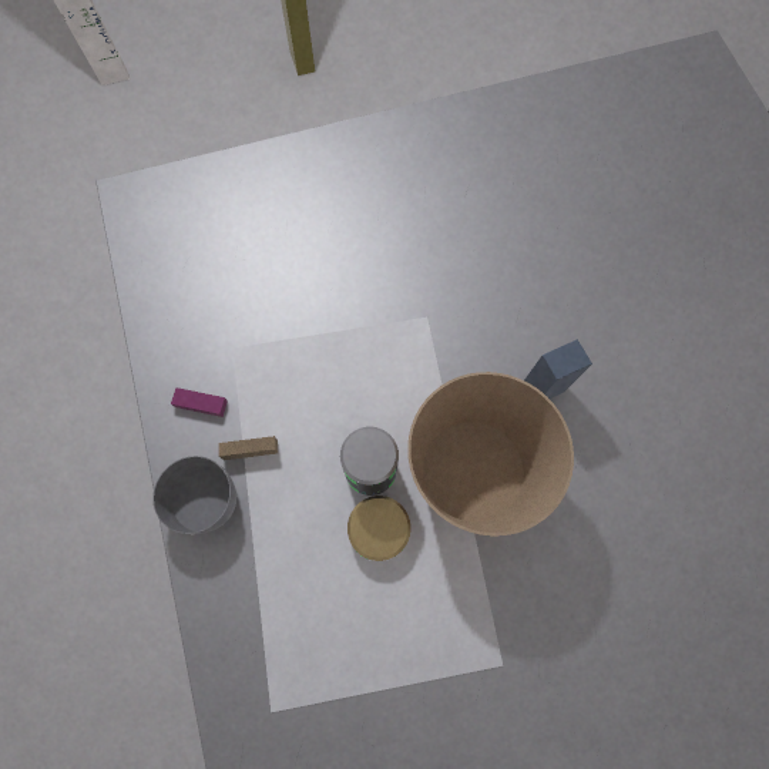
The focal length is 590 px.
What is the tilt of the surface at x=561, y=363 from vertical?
90°
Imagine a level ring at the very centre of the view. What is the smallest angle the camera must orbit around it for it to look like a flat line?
72°
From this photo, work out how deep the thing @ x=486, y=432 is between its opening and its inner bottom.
14.2 cm
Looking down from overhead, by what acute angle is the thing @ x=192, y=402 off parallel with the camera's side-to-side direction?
12°
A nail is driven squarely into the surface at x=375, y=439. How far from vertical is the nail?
1°
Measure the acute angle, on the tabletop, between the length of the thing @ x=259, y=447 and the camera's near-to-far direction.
82°
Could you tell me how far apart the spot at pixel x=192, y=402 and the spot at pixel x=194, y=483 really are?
11.6 cm
